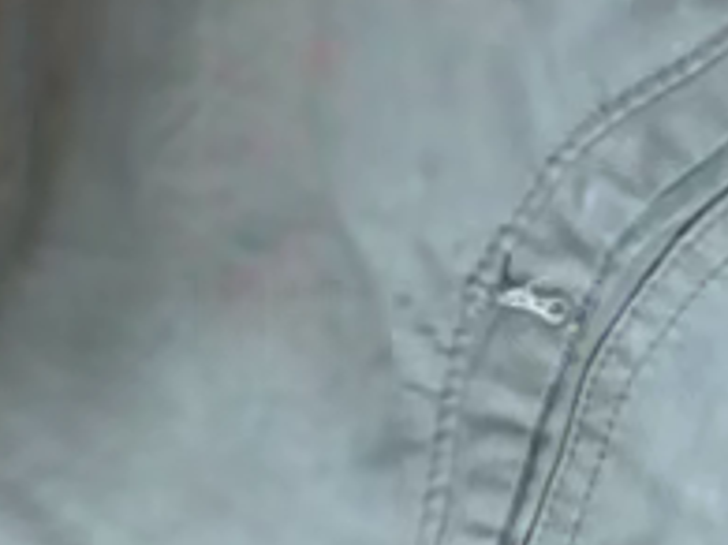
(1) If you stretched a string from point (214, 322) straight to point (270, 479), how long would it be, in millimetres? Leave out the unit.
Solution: 35
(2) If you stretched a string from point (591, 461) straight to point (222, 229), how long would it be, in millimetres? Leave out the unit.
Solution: 94
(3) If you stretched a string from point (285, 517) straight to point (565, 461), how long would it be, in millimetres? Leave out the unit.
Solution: 57
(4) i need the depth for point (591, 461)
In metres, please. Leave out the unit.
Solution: 0.249
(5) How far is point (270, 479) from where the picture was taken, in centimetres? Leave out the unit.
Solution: 22.3
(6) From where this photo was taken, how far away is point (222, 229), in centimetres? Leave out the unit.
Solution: 19.9
